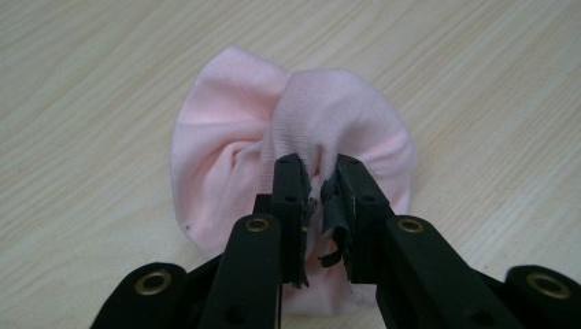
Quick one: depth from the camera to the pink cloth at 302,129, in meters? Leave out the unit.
0.113
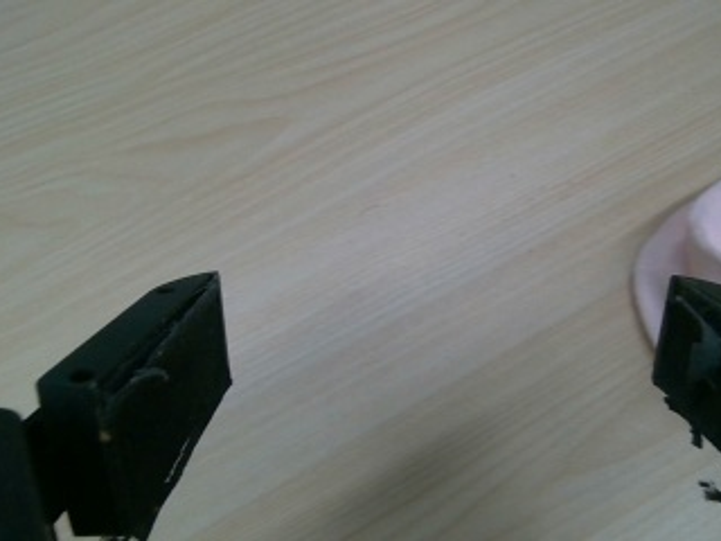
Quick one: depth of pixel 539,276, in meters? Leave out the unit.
0.171
